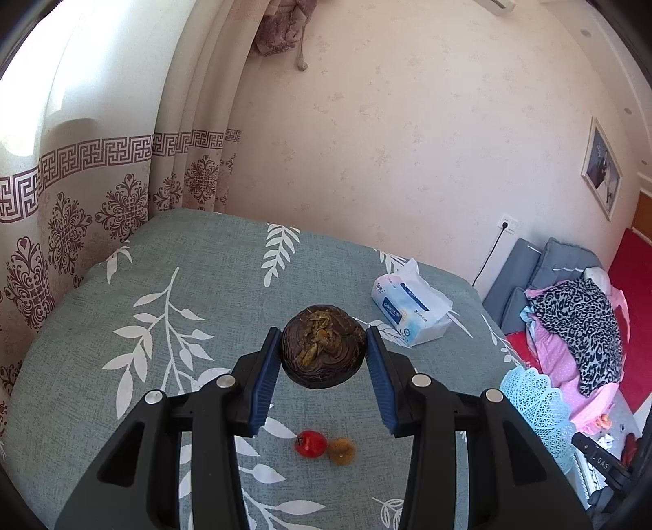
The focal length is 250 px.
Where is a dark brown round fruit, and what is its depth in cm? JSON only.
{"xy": [324, 345], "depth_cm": 10.4}
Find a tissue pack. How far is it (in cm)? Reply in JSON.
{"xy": [415, 308], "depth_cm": 37.0}
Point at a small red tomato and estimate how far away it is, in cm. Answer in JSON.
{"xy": [311, 444], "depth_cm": 18.3}
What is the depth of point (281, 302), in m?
0.35
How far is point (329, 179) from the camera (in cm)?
104.6
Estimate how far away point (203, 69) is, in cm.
36.8
